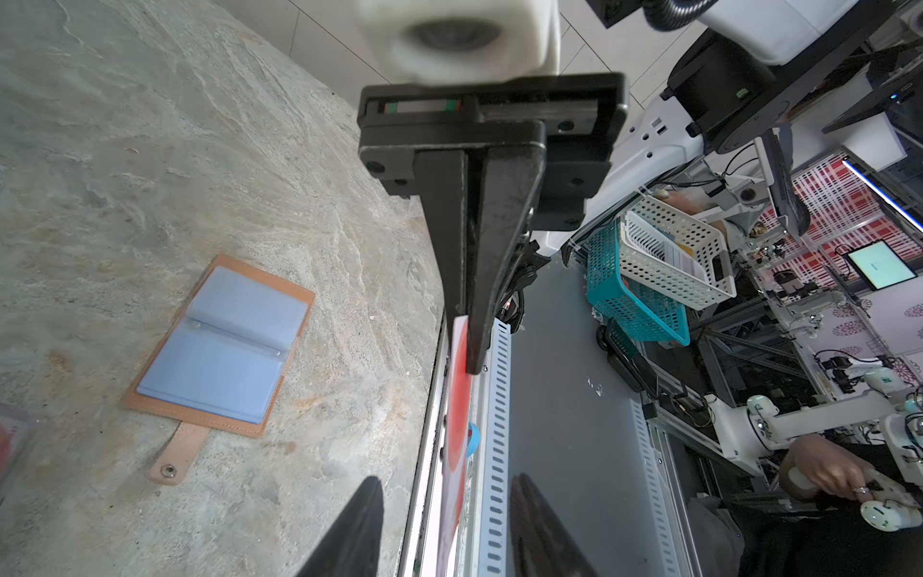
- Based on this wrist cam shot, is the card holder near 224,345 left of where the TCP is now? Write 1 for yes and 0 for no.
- 1
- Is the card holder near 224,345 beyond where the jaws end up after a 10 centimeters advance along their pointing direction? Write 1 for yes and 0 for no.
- 1
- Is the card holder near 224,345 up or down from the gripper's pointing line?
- down
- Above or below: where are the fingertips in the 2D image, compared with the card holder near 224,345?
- below
